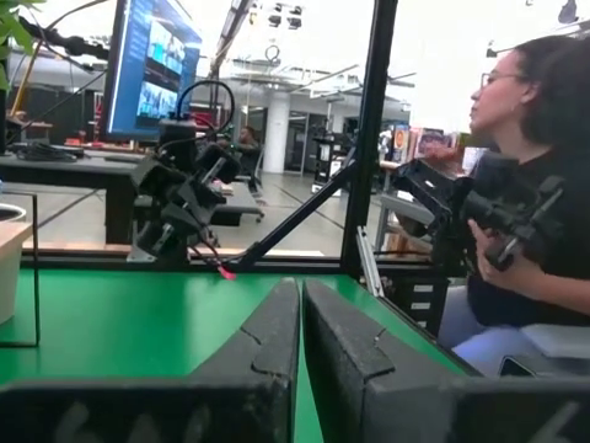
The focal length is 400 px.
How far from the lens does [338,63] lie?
4.820 m

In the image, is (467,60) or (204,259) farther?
(467,60)

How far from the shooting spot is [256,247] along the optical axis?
77.3 cm

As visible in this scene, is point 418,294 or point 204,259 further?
point 418,294

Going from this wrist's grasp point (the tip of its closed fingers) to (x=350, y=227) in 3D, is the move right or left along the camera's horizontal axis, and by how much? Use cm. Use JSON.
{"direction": "right", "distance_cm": 11.2}

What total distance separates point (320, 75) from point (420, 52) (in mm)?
1144

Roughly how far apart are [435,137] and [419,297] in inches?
109.93

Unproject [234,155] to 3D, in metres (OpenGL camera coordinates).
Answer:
(-0.092, 0.098, -0.589)

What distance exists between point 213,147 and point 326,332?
52.0cm

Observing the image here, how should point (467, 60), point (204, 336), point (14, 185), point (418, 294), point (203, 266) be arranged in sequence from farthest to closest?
point (467, 60) > point (14, 185) > point (418, 294) > point (203, 266) > point (204, 336)

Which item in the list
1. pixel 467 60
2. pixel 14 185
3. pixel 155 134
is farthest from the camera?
pixel 467 60

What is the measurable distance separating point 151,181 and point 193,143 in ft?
0.300

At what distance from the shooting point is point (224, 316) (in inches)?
22.64

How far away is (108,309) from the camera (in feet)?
1.801

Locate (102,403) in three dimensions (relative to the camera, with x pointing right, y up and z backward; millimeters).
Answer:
(-17, -16, -33)

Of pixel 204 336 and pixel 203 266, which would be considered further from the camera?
pixel 203 266

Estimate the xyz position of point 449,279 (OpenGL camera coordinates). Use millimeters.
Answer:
(341, -130, -911)

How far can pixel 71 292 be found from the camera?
0.587 meters

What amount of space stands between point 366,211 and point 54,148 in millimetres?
920

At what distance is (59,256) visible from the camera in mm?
712

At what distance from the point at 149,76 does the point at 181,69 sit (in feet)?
0.886

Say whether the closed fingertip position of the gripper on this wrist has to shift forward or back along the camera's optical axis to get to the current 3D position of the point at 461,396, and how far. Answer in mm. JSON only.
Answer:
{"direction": "back", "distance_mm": 73}

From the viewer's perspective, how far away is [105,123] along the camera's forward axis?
3.004ft

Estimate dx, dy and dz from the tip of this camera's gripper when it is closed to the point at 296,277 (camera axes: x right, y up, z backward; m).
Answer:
(0.000, -0.089, -0.673)

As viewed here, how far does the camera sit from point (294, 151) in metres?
4.941

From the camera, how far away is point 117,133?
0.962m

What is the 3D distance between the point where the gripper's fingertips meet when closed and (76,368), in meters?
0.404
